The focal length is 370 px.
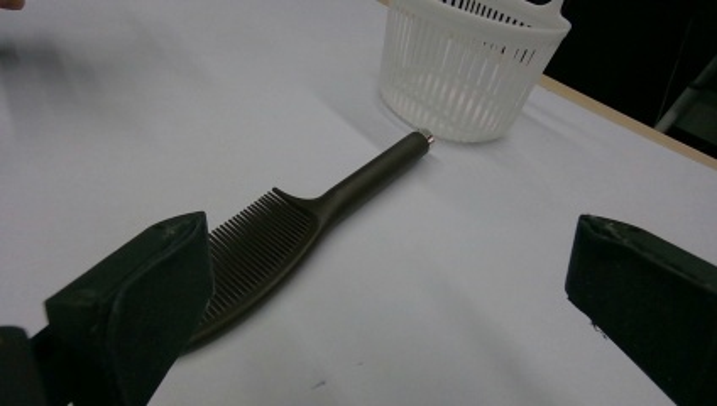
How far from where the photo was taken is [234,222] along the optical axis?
0.197 metres

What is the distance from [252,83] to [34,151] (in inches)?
6.48

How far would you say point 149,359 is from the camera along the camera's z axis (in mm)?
61

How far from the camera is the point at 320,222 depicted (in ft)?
0.656

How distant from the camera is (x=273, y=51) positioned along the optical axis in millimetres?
383

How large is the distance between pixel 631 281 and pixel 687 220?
0.868ft

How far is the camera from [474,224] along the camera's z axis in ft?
0.759

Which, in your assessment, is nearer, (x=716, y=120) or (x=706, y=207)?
(x=706, y=207)

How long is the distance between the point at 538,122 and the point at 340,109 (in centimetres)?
18.7

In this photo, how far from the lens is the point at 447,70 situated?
259mm

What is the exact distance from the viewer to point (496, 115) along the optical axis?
27.7cm

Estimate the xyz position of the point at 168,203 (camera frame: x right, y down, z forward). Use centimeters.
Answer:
(-10.8, 0.1, 20.9)

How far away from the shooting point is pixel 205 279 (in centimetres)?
7.9

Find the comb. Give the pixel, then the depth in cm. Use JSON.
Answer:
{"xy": [290, 229], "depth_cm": 19.6}

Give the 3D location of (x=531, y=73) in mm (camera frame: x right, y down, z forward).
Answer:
(122, -90, 256)

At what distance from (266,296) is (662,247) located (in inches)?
5.64

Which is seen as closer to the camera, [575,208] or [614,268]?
[614,268]

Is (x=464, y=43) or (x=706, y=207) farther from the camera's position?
(x=706, y=207)
